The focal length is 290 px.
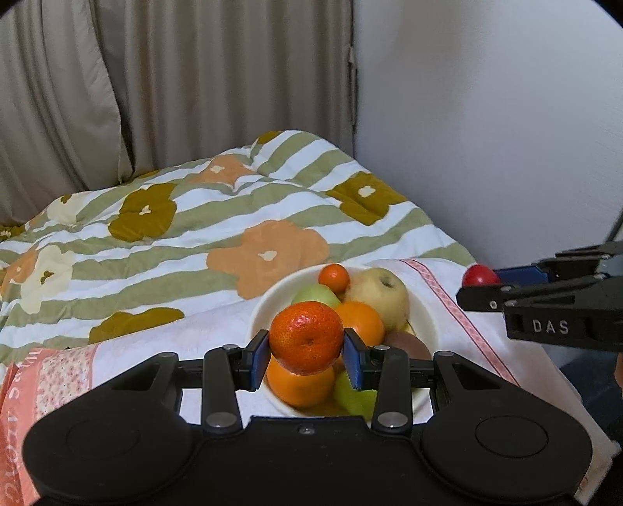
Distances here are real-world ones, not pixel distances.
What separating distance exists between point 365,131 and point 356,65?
0.321m

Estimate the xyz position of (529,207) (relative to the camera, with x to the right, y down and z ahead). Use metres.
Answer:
(0.599, -0.170, 0.594)

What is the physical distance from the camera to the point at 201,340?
0.307 meters

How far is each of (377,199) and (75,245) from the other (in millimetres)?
943

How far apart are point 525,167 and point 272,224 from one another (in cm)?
70.3

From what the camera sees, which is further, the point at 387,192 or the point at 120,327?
the point at 387,192

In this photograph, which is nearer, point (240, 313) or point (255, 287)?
point (240, 313)

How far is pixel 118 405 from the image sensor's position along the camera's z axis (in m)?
0.059

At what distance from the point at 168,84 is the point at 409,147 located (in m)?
0.978

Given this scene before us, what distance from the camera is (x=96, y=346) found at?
0.300 m

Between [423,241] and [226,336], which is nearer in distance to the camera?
[226,336]

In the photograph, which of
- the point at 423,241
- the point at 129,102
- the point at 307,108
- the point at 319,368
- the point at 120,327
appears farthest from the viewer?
the point at 307,108

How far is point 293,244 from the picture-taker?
688mm

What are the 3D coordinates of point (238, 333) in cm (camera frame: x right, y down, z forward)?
(-7.6, 7.1, 31.5)

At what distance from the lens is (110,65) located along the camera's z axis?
2.251 feet

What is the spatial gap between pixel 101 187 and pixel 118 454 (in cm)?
127.7

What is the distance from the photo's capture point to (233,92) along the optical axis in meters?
1.025

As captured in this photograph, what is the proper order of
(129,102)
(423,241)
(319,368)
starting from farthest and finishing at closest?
(129,102), (423,241), (319,368)

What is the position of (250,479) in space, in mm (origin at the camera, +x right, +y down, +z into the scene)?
(-11, 40, 44)

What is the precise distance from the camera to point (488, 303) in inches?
6.21

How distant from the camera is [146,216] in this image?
779 mm

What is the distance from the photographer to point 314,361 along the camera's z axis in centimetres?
13.2

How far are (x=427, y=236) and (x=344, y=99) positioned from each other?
872mm
